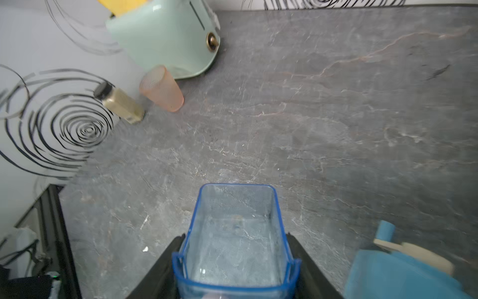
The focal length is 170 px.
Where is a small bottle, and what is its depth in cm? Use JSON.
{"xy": [121, 103], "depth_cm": 40.6}
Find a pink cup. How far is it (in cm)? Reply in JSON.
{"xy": [161, 88], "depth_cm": 35.3}
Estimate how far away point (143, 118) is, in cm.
45.9
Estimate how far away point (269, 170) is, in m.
0.26
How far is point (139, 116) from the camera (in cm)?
44.8
